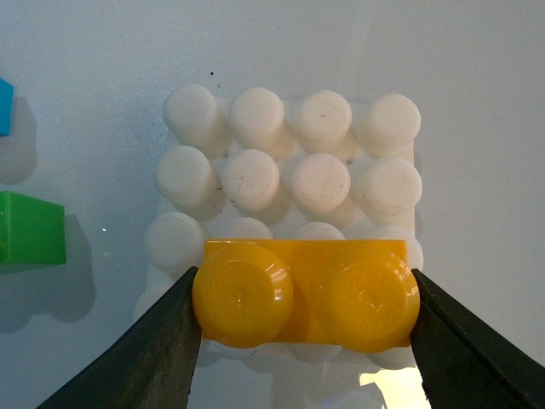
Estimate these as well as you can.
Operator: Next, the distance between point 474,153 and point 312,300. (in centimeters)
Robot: Approximately 13.7 cm.
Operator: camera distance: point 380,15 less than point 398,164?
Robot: No.
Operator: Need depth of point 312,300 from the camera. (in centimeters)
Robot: Close to 9.2 cm.
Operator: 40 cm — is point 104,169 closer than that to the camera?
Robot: Yes.
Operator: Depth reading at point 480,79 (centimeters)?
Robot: I'd say 18.3 cm.
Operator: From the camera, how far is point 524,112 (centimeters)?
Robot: Its depth is about 17.8 cm.
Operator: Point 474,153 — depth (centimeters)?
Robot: It's roughly 17.5 cm from the lens.
